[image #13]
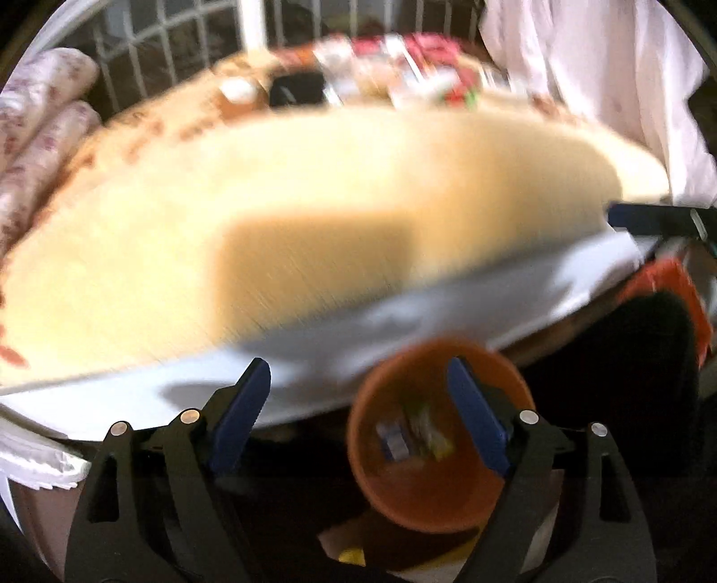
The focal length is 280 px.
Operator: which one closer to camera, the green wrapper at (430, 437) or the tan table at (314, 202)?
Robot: The tan table.
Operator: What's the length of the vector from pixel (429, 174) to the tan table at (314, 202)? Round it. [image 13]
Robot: 6cm.
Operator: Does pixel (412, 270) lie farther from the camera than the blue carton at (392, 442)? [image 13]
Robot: No.
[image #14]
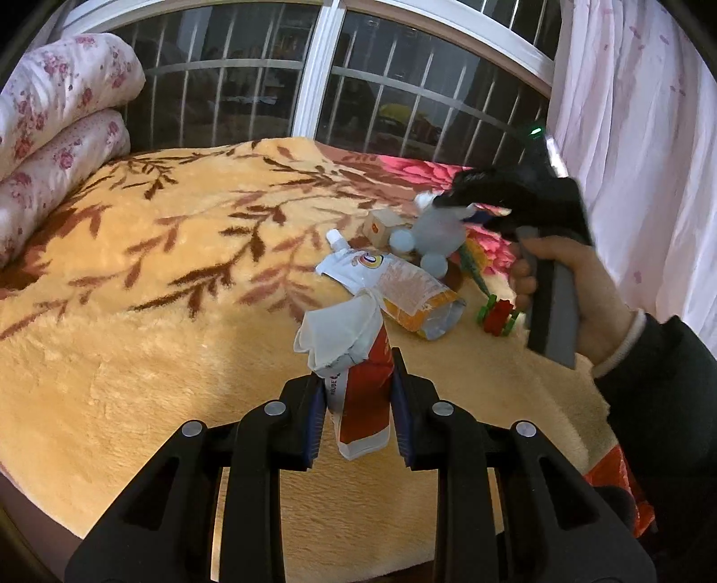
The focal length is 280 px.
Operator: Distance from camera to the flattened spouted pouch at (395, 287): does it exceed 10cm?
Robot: Yes.
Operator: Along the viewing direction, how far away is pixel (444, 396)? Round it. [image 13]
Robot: 45cm.
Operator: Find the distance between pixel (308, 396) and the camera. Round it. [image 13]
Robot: 38cm.
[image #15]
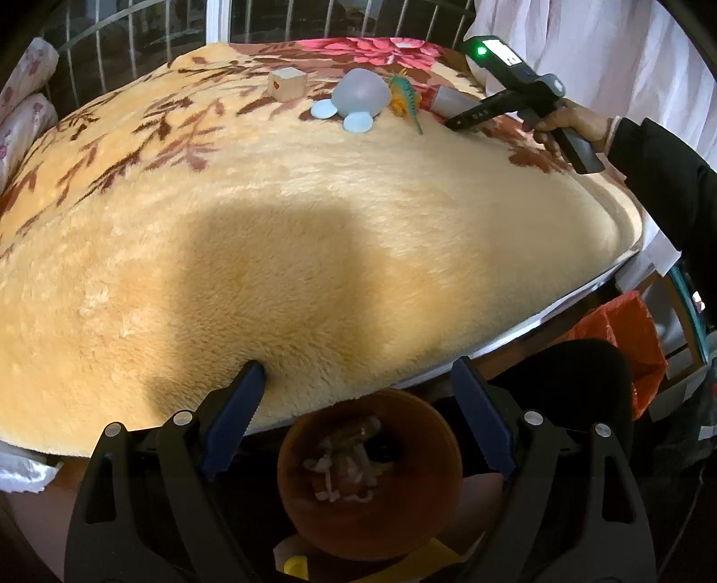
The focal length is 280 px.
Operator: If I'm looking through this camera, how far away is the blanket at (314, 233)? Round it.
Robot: 13cm.
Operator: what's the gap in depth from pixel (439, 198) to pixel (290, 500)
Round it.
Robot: 8cm.
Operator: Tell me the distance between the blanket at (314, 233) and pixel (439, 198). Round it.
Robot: 9cm.
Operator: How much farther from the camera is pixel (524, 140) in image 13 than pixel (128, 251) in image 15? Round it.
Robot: 5cm.
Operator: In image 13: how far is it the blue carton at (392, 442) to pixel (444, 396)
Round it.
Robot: 12cm.
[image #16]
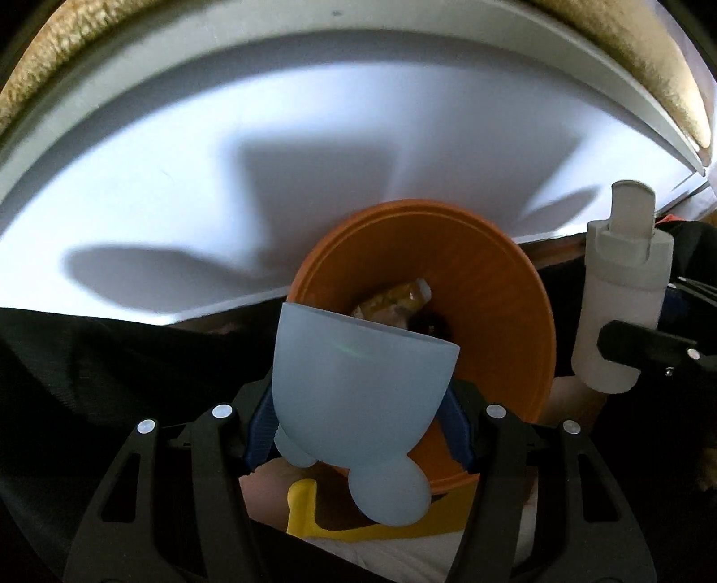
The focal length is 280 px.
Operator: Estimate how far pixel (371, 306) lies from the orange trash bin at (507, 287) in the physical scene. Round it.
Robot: 18cm.
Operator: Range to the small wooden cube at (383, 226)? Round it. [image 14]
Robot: 31cm.
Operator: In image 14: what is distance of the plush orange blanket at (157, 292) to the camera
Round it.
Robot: 19cm.
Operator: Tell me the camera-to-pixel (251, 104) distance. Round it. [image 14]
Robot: 57cm.
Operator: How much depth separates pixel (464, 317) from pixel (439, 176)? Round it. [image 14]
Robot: 37cm.
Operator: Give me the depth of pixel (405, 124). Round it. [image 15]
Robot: 28cm.
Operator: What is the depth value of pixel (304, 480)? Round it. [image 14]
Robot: 11cm.
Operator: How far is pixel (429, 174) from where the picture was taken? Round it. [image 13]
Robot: 13cm.
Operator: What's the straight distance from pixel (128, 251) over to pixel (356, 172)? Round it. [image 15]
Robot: 15cm.
